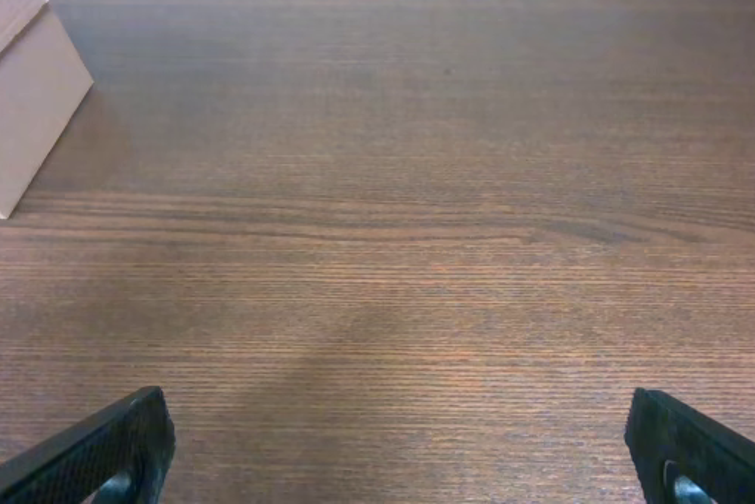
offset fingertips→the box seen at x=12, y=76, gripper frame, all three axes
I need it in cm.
left by 22.5 / up by 4.2 / forward by 21.1
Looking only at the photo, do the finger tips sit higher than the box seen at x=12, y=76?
no
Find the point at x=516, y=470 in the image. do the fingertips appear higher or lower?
higher
